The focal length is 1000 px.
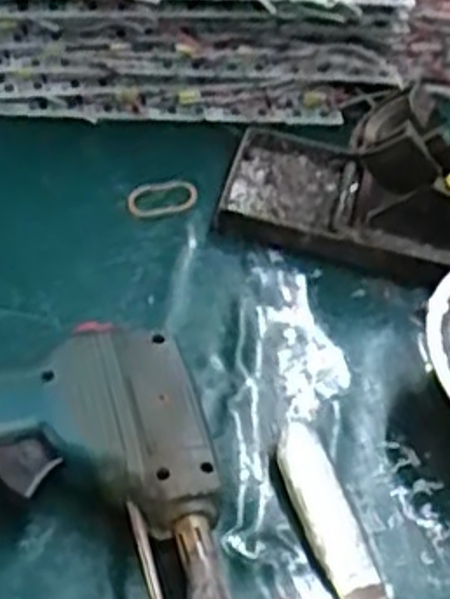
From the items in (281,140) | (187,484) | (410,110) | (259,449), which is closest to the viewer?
(187,484)

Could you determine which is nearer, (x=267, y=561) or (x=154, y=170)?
(x=267, y=561)

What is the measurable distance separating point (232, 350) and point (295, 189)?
106mm

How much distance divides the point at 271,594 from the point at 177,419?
69mm

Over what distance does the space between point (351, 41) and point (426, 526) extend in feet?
0.858

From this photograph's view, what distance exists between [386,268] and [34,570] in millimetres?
214

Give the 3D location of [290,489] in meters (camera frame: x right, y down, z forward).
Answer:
(0.024, 0.071, 0.377)

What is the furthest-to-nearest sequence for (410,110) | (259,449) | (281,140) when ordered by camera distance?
1. (281,140)
2. (410,110)
3. (259,449)

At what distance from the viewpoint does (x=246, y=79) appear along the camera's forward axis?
527mm

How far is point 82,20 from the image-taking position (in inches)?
19.22

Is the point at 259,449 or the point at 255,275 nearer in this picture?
the point at 259,449

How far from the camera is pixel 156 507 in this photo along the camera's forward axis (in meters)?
0.347

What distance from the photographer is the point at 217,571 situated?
1.093ft

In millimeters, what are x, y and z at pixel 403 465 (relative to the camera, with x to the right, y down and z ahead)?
(70, 65, 403)

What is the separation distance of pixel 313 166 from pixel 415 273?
8.0 centimetres

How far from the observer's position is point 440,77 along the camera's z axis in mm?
558

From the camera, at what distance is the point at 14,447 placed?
35.7 cm

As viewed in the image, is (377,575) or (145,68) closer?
(377,575)

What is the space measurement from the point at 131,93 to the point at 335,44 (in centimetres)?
10.9

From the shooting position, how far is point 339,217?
487 mm

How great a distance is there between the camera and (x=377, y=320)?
45.6cm

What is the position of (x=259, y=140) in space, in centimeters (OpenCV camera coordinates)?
(1.7, -8.0, 50.9)

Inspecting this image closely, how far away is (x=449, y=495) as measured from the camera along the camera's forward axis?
15.67 inches
